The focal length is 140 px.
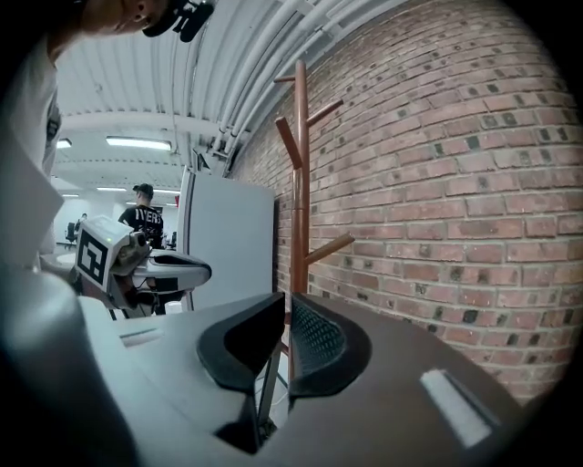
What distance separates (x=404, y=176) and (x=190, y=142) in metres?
3.163

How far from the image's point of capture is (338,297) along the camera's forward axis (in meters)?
0.530

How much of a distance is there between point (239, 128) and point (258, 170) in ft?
2.285

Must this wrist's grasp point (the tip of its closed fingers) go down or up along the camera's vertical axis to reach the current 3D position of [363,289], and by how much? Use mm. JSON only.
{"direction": "down", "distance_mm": 165}

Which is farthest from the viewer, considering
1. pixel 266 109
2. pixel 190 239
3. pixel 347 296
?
pixel 266 109

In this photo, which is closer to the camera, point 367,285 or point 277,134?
point 367,285

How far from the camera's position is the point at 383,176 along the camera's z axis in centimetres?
39.5

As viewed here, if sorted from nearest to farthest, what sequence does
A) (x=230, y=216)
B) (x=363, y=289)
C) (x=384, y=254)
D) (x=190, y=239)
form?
1. (x=384, y=254)
2. (x=363, y=289)
3. (x=190, y=239)
4. (x=230, y=216)

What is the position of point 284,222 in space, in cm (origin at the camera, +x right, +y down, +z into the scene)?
(-5.1, -5.2, 88.0)

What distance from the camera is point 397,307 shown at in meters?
0.339

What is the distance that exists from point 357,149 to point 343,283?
1.778 feet

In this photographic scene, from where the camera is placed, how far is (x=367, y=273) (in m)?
0.439

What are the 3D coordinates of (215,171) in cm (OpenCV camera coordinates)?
(-168.6, -127.5, 264.1)

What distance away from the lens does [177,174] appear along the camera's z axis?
3014 millimetres

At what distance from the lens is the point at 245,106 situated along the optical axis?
1.071 metres

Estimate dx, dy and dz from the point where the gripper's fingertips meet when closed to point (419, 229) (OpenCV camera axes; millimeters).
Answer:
(371, -55, 203)

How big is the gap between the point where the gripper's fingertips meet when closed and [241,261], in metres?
0.698

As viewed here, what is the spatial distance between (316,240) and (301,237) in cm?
43.2

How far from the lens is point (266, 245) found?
0.832 m

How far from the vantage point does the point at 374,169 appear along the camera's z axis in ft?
1.375

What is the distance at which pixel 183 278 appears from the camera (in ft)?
0.461

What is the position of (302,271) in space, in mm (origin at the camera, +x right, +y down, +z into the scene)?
(18, 71, 229)

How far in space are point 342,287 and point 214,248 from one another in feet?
2.093

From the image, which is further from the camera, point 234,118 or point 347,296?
point 234,118

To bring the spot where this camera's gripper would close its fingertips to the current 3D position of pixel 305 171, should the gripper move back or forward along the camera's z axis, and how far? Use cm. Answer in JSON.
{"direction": "forward", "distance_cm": 13.2}

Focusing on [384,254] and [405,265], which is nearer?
[405,265]

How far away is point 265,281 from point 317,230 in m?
0.467
